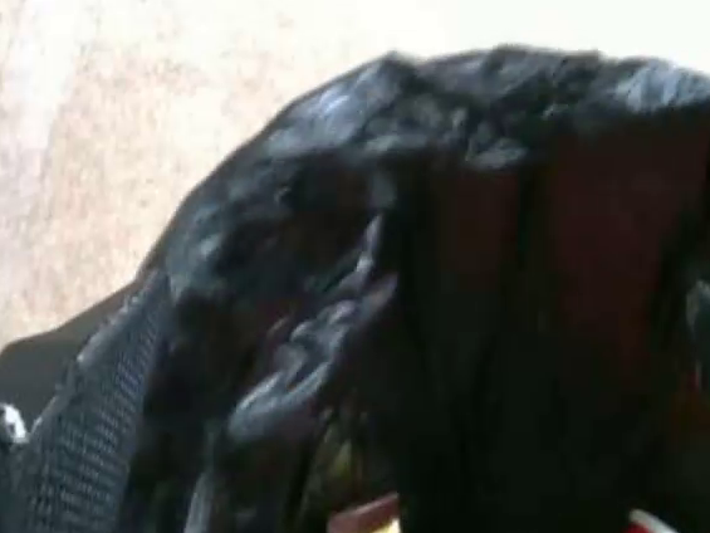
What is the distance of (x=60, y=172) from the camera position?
438 millimetres

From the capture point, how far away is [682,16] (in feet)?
1.998

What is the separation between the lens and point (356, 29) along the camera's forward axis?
53.8 centimetres

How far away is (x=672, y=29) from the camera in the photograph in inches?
23.52

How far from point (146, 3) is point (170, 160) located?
13.0 cm

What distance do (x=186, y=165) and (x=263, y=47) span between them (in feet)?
0.367

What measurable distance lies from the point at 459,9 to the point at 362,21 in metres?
0.093

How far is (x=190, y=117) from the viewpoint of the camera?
47.3 centimetres

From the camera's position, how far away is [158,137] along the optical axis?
0.462 m

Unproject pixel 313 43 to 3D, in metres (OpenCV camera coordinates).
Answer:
(-0.035, -0.141, 0.525)

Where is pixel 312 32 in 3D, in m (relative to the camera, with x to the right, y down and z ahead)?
(-0.037, -0.149, 0.530)

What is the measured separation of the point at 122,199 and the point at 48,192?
51mm

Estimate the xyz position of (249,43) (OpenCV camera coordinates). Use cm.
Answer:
(-8.8, -13.8, 51.5)

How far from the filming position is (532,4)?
585mm

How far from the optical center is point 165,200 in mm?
439

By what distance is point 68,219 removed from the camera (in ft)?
1.387
